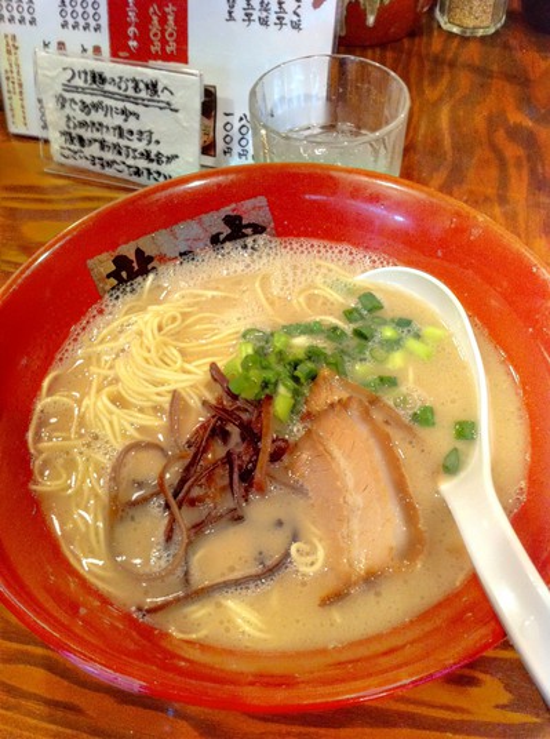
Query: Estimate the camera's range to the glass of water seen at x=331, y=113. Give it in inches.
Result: Depth: 23.7 in.
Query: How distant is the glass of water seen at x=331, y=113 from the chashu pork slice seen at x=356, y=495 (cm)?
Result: Roughly 23.6 cm in a straight line.
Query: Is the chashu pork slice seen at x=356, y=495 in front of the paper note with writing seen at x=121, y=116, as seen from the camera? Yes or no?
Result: yes
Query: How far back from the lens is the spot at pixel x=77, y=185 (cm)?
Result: Approximately 60.5 cm.
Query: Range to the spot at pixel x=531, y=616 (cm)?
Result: Maybe 38.9 cm.
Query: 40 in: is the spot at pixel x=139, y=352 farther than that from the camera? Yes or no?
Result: no
